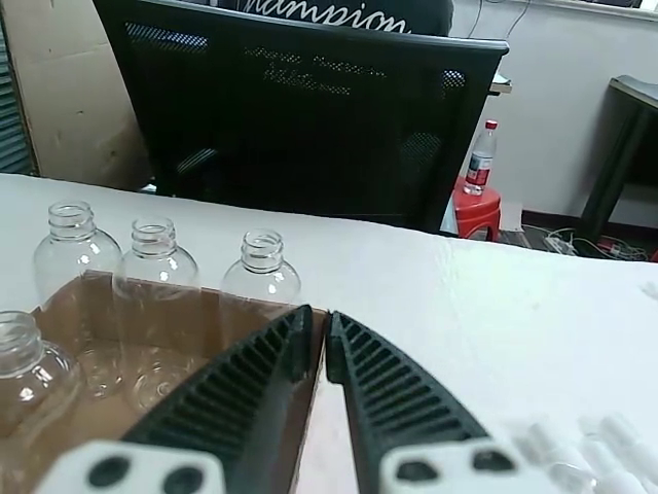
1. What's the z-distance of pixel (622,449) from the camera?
Depth: 10in.
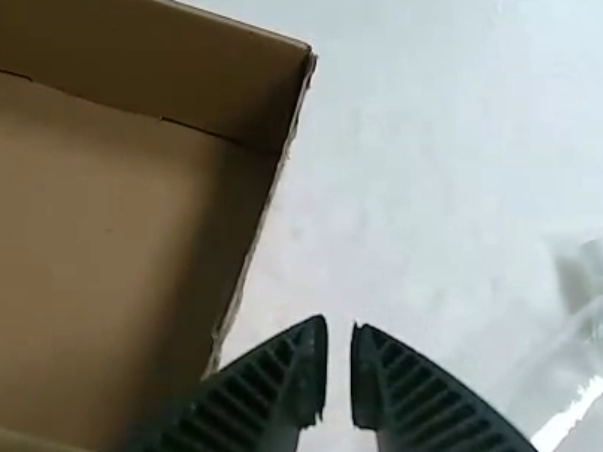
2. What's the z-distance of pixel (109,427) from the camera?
Depth: 8in.
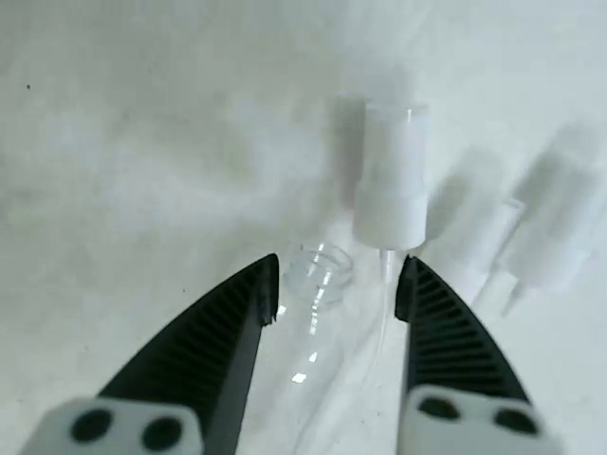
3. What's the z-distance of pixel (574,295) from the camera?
Depth: 6in.
